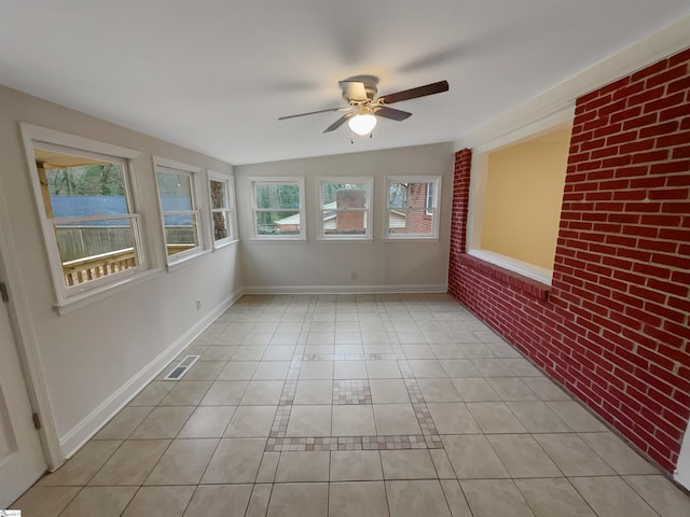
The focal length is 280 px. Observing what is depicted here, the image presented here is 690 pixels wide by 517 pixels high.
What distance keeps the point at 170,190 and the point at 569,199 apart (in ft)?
12.3

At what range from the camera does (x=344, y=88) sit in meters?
1.78

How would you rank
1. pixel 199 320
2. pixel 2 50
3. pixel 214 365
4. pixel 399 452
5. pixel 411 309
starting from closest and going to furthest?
pixel 2 50 < pixel 399 452 < pixel 214 365 < pixel 199 320 < pixel 411 309

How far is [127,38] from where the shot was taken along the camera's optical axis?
1.16 metres

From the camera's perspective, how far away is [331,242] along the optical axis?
4.66 metres

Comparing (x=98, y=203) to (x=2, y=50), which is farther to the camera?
(x=98, y=203)

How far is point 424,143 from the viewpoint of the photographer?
4.31 metres

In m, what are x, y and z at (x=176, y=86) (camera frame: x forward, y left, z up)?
(1.66, 1.00, 1.02)

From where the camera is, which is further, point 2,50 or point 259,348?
point 259,348

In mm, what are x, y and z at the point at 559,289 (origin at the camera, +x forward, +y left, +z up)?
(2312, -1775, -255)

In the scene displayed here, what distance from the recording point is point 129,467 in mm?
1642

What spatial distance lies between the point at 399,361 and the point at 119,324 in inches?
94.2

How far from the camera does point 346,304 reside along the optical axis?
4.30 metres

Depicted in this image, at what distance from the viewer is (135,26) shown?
1.09 m

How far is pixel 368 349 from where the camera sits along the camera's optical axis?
2.94 meters

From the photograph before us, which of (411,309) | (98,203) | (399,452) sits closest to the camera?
(399,452)

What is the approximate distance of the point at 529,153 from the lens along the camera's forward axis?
416cm

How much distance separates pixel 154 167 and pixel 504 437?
3.53 m

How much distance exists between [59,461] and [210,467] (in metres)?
0.91

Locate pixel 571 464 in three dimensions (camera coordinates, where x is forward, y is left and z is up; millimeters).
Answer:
(1626, -1323, -1204)

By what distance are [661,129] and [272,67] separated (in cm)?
221

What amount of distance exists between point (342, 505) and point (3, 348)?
1910 mm

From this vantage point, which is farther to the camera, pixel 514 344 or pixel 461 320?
pixel 461 320
